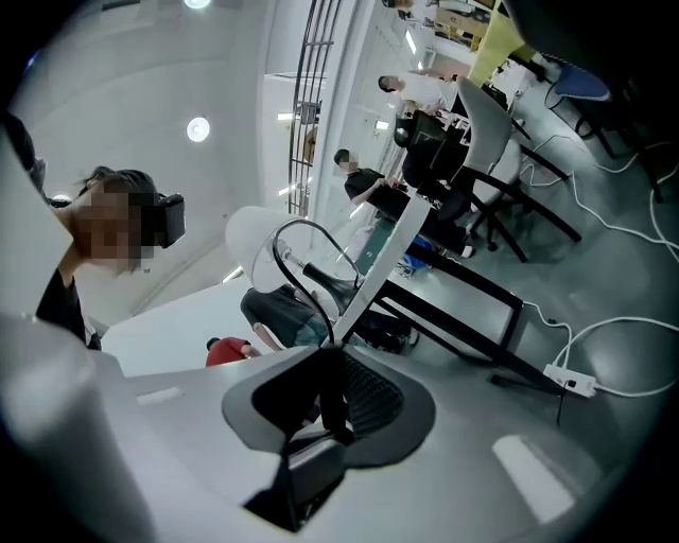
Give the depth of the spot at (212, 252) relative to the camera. 4.360 m
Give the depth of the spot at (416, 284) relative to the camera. 2.012 m
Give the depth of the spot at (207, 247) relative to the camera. 4.314 m
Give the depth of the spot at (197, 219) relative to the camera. 3.541 m
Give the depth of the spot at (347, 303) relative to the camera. 0.313 m
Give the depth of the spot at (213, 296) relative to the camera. 2.089 m
